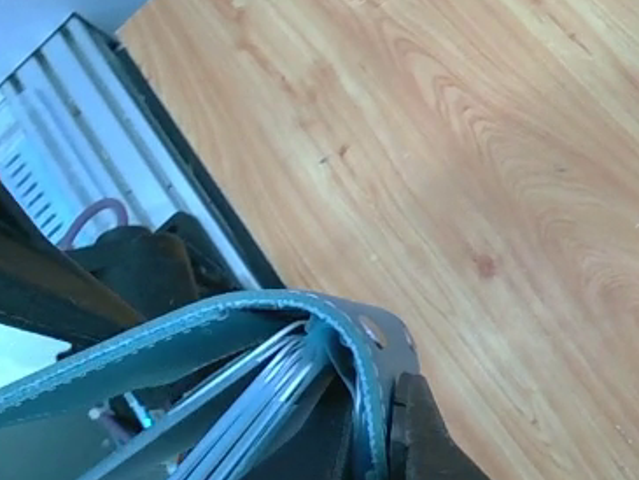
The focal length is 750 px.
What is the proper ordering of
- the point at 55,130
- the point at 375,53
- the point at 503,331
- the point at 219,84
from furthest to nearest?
the point at 55,130, the point at 219,84, the point at 375,53, the point at 503,331

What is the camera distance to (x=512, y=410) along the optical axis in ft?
1.441

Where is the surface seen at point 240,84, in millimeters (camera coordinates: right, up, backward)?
(-55, 113, -575)

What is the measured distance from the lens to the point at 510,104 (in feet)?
1.585

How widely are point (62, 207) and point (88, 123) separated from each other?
69mm

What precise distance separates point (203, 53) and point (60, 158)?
0.144 meters

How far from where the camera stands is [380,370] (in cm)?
11.3

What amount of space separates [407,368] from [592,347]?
33.3 centimetres

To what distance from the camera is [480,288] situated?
0.464 m

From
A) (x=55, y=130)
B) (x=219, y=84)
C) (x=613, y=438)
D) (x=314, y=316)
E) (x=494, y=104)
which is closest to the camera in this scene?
(x=314, y=316)

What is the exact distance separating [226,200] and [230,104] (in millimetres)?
70

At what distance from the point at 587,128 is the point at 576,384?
0.521ft

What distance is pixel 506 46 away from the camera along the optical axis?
493mm

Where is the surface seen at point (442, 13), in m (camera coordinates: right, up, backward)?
(0.085, 0.154, -0.518)

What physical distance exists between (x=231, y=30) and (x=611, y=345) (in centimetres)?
36.1

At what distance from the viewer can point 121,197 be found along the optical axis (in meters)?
0.595

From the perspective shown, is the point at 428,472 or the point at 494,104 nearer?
the point at 428,472

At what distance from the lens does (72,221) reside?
61.0 centimetres

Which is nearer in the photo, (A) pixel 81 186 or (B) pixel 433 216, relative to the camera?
(B) pixel 433 216

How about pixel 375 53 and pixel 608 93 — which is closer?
pixel 608 93

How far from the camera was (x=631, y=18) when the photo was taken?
462 mm

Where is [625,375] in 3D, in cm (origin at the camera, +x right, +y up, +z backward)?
(17.8, -7.9, -41.6)

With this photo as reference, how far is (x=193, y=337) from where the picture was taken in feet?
0.429
